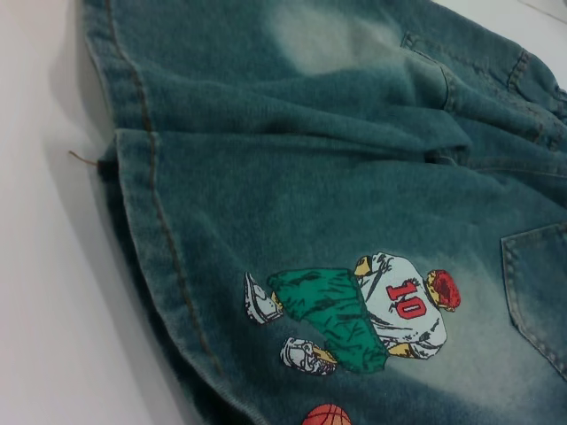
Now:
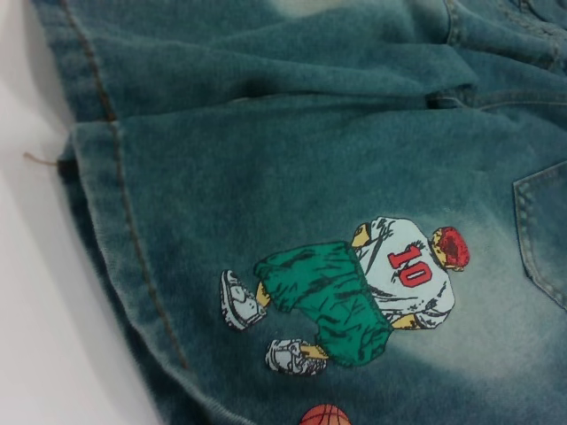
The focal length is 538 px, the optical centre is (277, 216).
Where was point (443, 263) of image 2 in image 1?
[436, 302]
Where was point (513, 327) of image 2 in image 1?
[500, 369]
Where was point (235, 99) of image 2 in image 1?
[258, 132]
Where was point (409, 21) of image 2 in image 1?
[411, 88]
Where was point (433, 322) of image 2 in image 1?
[426, 354]
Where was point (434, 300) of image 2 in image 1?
[427, 333]
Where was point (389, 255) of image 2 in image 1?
[387, 287]
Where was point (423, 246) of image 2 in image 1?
[419, 284]
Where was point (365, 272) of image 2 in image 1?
[365, 299]
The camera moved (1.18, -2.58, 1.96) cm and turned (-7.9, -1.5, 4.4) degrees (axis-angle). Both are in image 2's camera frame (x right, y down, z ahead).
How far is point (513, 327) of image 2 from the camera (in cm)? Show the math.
Same point in image 1: (500, 369)
Lens distortion: small
Without the rotation = (500, 369) rotated by (7.9, 1.5, -4.4) degrees = (519, 275)
Shift in y = 275 − 327 = -52 px
Pixels from centre = 275 − 216 = 59 px
Depth = (focal length × move down − pixels from centre × move ahead) / shift = (538 × (-2.58) − 59 × 1.96) / (-52) = (-1388.04 − 115.64) / (-52) = -1503.68 / (-52) = 28.9 cm
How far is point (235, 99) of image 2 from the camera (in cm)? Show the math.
Same point in image 1: (258, 132)
Lens distortion: small
Without the rotation = (258, 132) rotated by (7.9, 1.5, -4.4) degrees = (262, 55)
Shift in y = 55 − 99 = -44 px
Pixels from centre = 55 − 216 = -161 px
Depth = (focal length × move down − pixels from centre × move ahead) / shift = (538 × (-2.58) − (-161) × 1.96) / (-44) = (-1388.04 − (-315.56)) / (-44) = -1072.48 / (-44) = 24.4 cm
